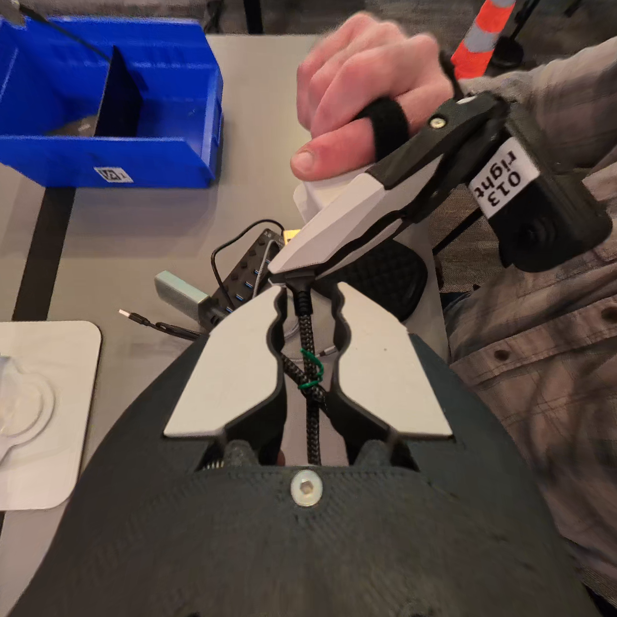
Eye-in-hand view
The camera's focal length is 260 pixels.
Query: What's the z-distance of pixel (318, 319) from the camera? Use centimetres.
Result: Approximately 37.8 centimetres.
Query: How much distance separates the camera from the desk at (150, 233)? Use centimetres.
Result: The camera is 40.3 centimetres from the desk at (150, 233).
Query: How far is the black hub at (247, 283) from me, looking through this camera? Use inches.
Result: It's roughly 14.4 inches from the lens.
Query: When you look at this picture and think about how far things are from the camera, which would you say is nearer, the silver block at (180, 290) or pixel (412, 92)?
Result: I'd say pixel (412, 92).
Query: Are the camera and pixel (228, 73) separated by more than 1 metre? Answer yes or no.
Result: no
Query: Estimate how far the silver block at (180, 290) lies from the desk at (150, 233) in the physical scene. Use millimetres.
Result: I'd say 182 millimetres.
